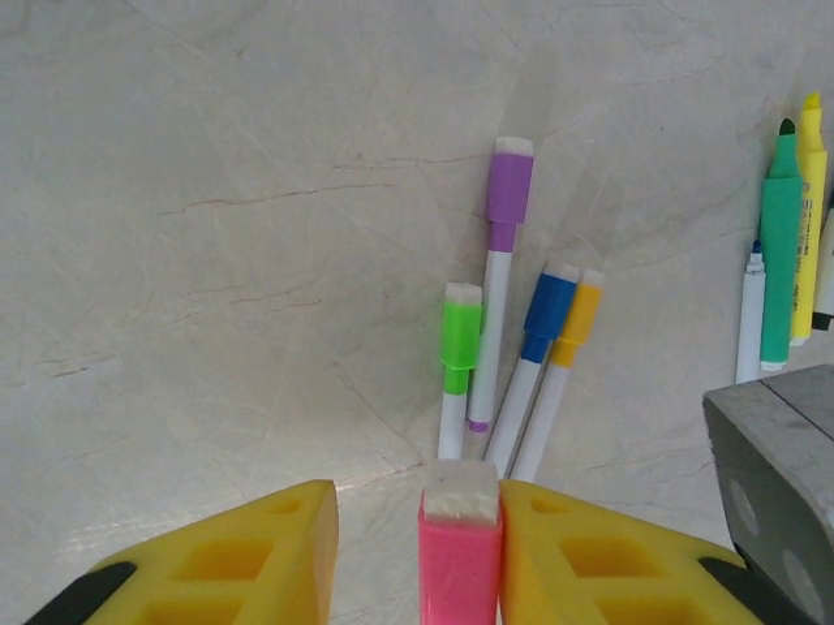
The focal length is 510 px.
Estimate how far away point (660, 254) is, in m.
0.23
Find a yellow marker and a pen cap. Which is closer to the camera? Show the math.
Yellow marker: at (811, 208), depth ~ 24.5 cm
Pen cap: at (459, 547), depth ~ 8.0 cm
Compare the depths: 8.0 < 24.5
Answer: pen cap
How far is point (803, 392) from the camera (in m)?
0.08
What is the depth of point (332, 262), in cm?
17.4
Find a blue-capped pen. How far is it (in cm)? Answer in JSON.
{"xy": [532, 371], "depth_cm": 20.6}
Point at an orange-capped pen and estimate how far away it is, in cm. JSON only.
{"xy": [560, 378], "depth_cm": 21.2}
